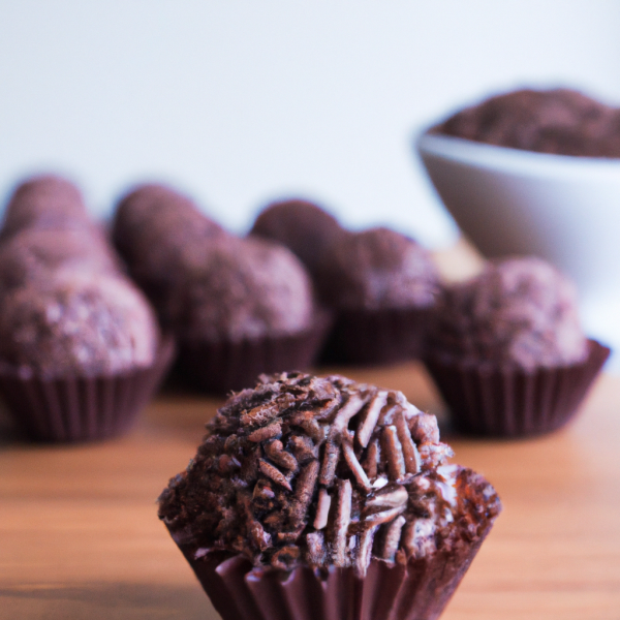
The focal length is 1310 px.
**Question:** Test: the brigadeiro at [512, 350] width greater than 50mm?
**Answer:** No

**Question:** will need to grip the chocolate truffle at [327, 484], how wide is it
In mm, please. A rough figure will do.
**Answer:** 46

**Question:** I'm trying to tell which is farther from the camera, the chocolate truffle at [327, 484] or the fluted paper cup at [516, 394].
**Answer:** fluted paper cup

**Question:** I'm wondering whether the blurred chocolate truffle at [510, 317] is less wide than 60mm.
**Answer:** Yes

